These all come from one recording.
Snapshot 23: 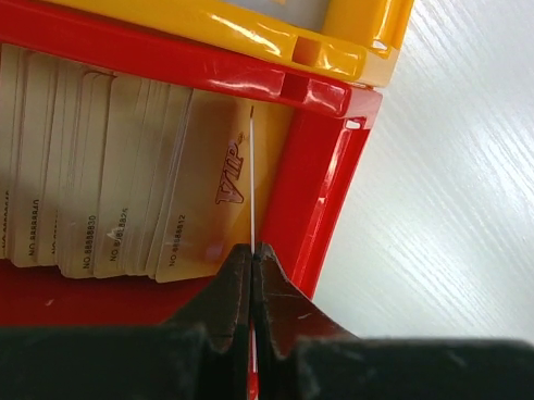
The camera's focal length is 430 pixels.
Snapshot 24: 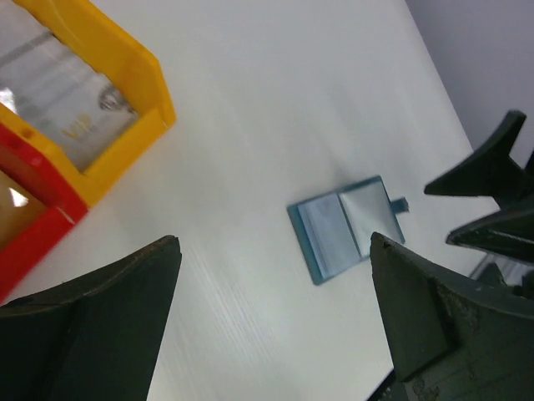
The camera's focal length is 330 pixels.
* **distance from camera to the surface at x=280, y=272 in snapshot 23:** 12cm
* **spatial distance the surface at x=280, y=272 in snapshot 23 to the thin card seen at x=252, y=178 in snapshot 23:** 8cm
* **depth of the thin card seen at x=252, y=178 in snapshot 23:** 19cm
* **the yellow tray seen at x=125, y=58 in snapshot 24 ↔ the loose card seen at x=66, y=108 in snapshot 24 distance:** 7cm
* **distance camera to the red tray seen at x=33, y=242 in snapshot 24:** 23cm
